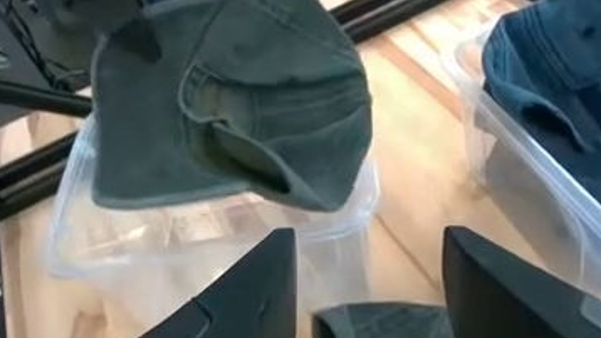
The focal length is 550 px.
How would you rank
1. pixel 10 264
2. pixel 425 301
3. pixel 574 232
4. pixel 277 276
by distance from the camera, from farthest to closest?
pixel 10 264 → pixel 425 301 → pixel 574 232 → pixel 277 276

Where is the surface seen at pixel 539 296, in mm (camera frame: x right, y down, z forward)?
(33, 18, 74)

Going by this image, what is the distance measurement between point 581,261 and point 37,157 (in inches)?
24.74

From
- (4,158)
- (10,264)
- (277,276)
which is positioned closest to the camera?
(277,276)

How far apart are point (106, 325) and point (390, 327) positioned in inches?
10.88

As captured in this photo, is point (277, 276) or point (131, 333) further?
point (131, 333)

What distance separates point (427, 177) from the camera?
0.563 m

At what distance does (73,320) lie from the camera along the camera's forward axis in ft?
1.804

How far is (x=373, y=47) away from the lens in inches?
28.68

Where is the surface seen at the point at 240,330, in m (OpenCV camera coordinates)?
(-0.007, 0.019, 0.066)

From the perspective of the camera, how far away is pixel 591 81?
1.425ft

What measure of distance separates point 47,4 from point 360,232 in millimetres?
259

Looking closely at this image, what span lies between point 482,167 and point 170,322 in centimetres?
48.5

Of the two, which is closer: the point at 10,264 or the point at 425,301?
the point at 425,301

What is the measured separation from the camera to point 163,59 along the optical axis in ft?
1.294

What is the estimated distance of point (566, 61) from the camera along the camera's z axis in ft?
1.422

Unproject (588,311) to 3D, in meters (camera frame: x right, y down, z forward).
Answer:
(0.038, 0.019, 0.069)

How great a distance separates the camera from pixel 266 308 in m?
0.073

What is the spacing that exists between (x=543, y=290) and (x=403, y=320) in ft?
1.263

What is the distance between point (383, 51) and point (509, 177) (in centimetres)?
31.4

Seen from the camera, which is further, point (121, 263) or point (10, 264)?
point (10, 264)

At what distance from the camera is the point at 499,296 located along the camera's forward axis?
0.080m

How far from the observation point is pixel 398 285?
19.22 inches
